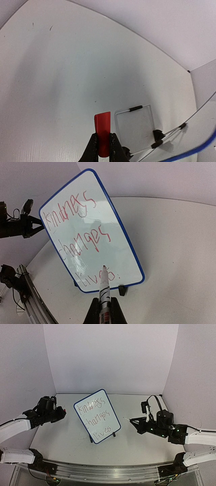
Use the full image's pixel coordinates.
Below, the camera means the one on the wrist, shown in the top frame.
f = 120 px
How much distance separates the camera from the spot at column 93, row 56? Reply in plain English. Close to 348 mm.
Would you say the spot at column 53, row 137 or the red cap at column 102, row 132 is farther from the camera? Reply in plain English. The spot at column 53, row 137 is deeper.
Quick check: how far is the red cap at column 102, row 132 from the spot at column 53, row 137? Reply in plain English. The distance is about 194 mm.
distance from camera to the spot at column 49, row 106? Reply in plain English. Close to 238 mm.
